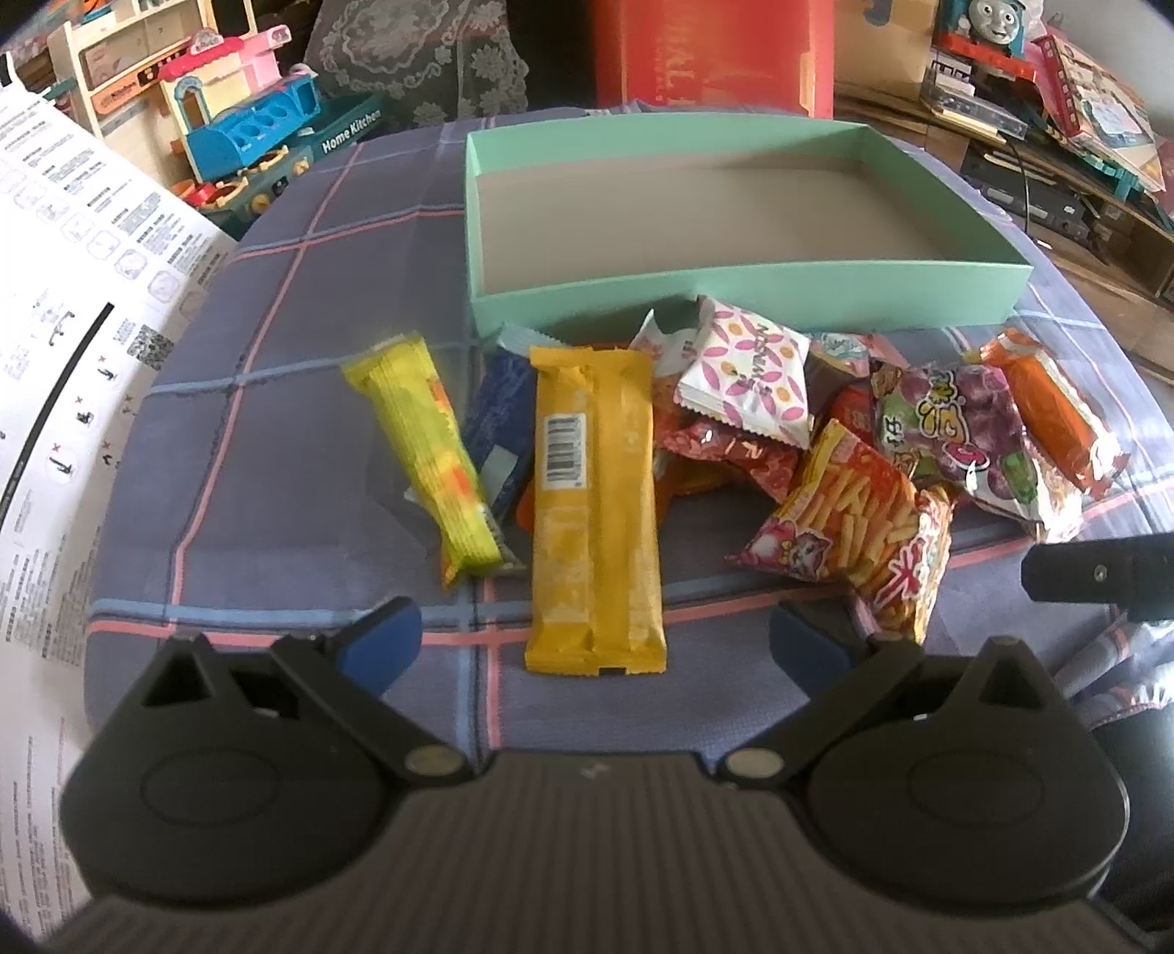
Question: Is the yellow snack bar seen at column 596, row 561 narrow enough to be grasped by fingers that can open only to 19 mm? Return a boolean.
Answer: false

Question: In the picture, would the yellow snack bar be moved right or left to get to the orange snack packet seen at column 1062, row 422?
Answer: right

